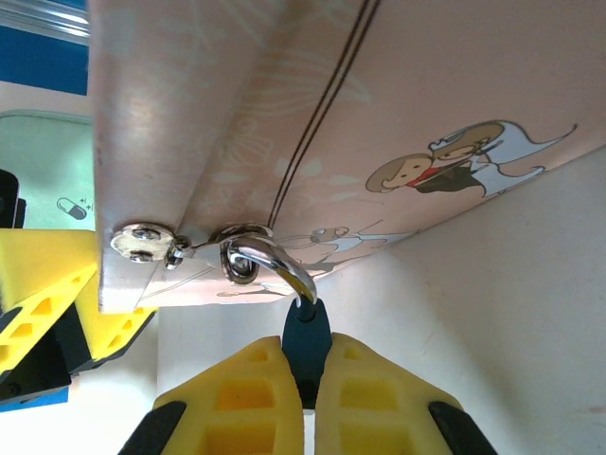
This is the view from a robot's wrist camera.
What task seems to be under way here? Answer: Handling a padlock at a latch
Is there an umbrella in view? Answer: No, there isn't.
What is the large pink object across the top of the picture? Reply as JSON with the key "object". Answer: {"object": "illustrated box"}
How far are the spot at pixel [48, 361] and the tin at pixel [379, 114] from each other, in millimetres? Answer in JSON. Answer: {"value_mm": 219}
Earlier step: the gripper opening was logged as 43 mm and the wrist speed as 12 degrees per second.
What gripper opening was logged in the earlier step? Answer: The gripper opening was logged as 43 mm.
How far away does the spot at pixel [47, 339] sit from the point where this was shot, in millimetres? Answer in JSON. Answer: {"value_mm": 198}
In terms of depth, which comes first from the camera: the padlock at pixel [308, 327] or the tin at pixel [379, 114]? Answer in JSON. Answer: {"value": "tin"}
